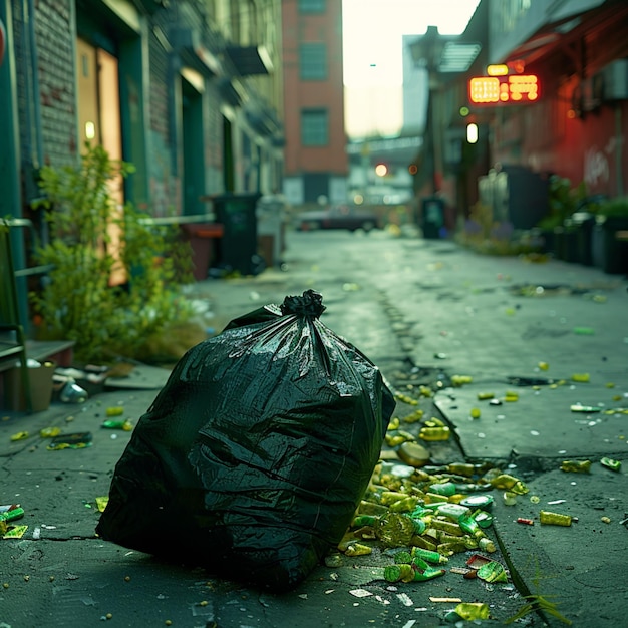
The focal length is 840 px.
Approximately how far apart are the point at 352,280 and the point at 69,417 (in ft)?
25.9

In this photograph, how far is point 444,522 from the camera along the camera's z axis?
8.98 ft

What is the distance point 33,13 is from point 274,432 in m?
5.14

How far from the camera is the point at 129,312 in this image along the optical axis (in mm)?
6082

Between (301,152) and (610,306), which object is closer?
(610,306)

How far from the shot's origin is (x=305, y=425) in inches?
91.0

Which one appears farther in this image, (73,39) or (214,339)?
(73,39)

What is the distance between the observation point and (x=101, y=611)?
216 cm

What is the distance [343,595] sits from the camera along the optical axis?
2.29 metres

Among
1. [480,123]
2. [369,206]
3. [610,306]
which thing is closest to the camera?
[610,306]

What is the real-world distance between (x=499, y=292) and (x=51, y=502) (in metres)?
7.54

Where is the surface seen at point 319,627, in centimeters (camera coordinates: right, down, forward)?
(1, 79, 210)

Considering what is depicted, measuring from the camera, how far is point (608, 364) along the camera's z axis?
17.6ft

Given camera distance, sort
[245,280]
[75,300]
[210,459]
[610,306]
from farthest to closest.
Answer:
[245,280] → [610,306] → [75,300] → [210,459]

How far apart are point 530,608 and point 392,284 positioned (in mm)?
9035

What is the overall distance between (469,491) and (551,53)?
16.4 metres

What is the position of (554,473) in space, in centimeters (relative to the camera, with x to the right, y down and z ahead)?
(94, 63, 329)

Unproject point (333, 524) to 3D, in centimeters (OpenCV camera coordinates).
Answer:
(6, 60, 238)

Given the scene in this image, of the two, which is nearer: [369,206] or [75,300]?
[75,300]

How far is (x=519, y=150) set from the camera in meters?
22.2

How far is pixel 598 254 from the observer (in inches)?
507

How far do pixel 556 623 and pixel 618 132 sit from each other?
13.4 m

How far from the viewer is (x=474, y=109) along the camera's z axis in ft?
83.6
